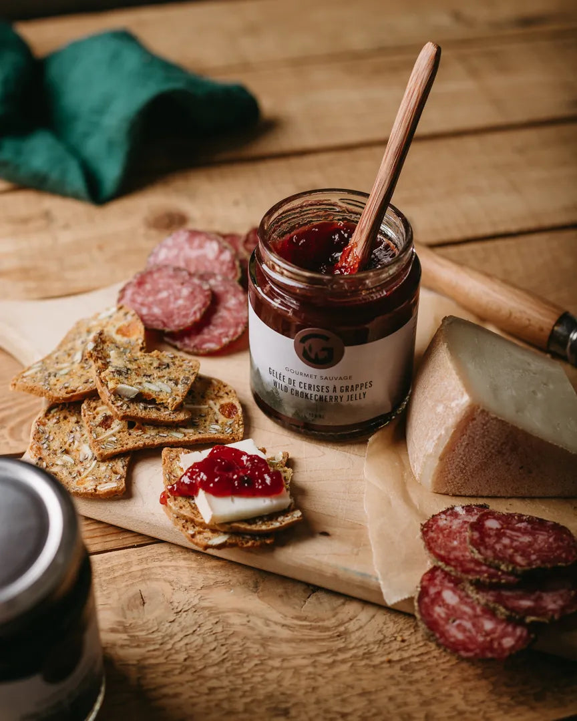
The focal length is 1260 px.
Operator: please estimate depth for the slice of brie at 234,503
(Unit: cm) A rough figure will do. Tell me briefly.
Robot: Close to 48 cm.
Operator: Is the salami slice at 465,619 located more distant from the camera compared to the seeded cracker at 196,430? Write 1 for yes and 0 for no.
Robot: 0
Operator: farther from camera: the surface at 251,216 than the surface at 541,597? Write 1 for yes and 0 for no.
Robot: 1
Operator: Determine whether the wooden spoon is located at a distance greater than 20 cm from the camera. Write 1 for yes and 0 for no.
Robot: 1
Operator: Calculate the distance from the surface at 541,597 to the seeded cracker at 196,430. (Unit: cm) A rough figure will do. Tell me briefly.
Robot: Around 16 cm, point to point.
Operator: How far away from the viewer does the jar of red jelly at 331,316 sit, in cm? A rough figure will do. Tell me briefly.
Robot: Depth: 49 cm.
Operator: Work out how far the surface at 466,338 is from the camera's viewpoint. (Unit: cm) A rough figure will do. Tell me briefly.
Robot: It's roughly 51 cm from the lens.
